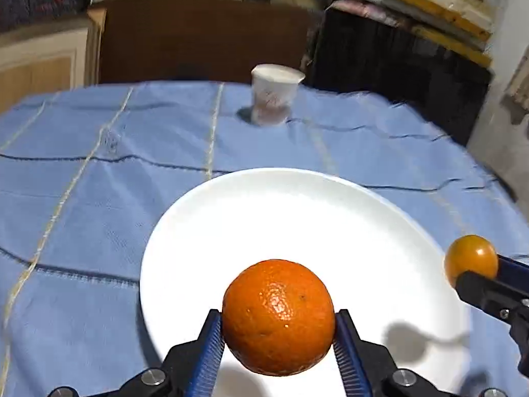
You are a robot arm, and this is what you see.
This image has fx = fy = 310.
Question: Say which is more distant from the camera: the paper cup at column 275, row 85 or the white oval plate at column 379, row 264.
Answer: The paper cup

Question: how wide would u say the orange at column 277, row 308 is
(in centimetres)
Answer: Approximately 3.9 centimetres

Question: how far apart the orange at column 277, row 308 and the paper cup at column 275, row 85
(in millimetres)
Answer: Approximately 378 millimetres

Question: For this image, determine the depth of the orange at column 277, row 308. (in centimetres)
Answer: Approximately 10.1 centimetres

